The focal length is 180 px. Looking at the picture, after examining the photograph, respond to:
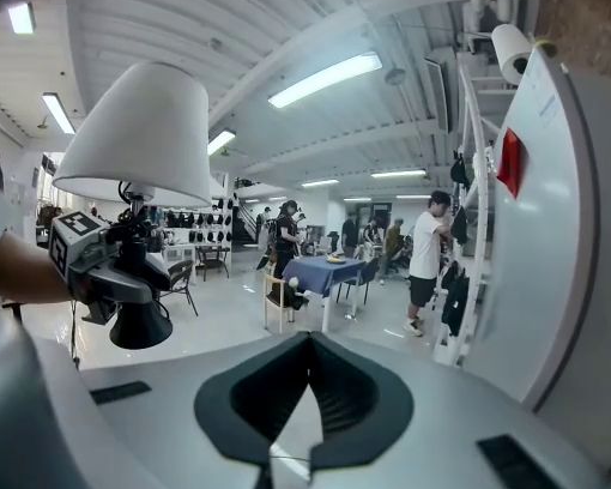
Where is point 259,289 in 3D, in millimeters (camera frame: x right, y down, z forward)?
(-821, 800, 3120)

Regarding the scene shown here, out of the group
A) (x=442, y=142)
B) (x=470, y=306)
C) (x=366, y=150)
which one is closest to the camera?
(x=470, y=306)

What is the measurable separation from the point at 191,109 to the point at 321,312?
98.82 inches

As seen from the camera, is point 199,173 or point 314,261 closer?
point 199,173

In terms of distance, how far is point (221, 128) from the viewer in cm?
277.2

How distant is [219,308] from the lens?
227.6 cm

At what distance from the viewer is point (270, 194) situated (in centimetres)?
448.8

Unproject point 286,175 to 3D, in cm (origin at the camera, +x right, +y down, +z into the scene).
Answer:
(-46.4, -170.9, 430.9)

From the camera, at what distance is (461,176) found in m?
1.038

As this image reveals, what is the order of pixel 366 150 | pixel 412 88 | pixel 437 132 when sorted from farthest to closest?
pixel 366 150, pixel 437 132, pixel 412 88

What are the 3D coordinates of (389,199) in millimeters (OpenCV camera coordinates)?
(2099, -1120, 4180)

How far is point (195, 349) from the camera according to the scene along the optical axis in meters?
1.407

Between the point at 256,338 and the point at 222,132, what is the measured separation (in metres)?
2.800

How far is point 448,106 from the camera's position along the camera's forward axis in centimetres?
134.1

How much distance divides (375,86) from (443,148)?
2.014 meters

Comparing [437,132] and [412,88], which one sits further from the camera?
[437,132]

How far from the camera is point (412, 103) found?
178.8 cm

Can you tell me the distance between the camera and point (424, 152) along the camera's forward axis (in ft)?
9.390

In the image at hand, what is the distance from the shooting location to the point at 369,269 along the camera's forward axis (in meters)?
2.350

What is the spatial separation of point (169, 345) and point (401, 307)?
3062mm

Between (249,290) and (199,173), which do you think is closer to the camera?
(199,173)

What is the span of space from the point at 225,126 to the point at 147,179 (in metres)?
3.497

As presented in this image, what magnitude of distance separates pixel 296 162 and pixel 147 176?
450.0cm
